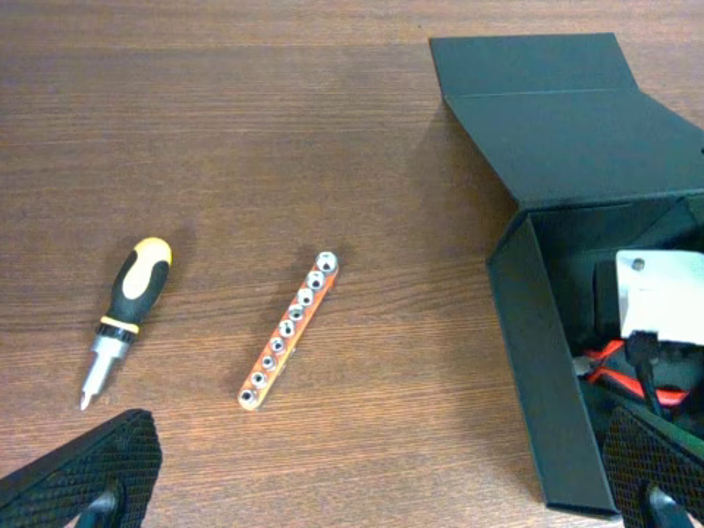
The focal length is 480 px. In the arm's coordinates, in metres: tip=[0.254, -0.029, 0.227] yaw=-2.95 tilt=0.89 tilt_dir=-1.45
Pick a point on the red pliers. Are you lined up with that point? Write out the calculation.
Red pliers: pixel (587, 364)
Where the gripper would land, going straight down: (351, 466)
Offset right in the picture ≈ 0.168 m
Offset up in the picture ≈ 0.069 m
Picture right, in the arm's axes = (cos(yaw), sin(yaw)) = (cos(-2.95), sin(-2.95)) = (-0.982, -0.190)
Picture up, in the arm's axes = (-sin(yaw), cos(yaw)) = (0.190, -0.982)
Move = offset right × picture right + offset up × picture up = 0.168 × (-0.982, -0.190) + 0.069 × (0.190, -0.982) = (-0.152, -0.100) m
Target = tip + move = (0.254, -0.029) + (-0.152, -0.100) = (0.102, -0.129) m
Distance to move = √((-0.152)² + (-0.100)²) = 0.182 m
Lined up (within 0.02 m)? 0.182 ≥ 0.02, so no
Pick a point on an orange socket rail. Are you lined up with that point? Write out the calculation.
Orange socket rail: pixel (320, 277)
Where the gripper would land, going straight down: (351, 466)
Offset right in the picture ≈ -0.027 m
Offset up in the picture ≈ 0.123 m
Picture right, in the arm's axes = (cos(yaw), sin(yaw)) = (cos(-2.95), sin(-2.95)) = (-0.982, -0.190)
Picture up, in the arm's axes = (-sin(yaw), cos(yaw)) = (0.190, -0.982)
Move = offset right × picture right + offset up × picture up = -0.027 × (-0.982, -0.190) + 0.123 × (0.190, -0.982) = (0.050, -0.116) m
Target = tip + move = (0.254, -0.029) + (0.050, -0.116) = (0.304, -0.145) m
Distance to move = √(0.050² + (-0.116)²) = 0.126 m
Lined up (within 0.02 m)? 0.126 ≥ 0.02, so no
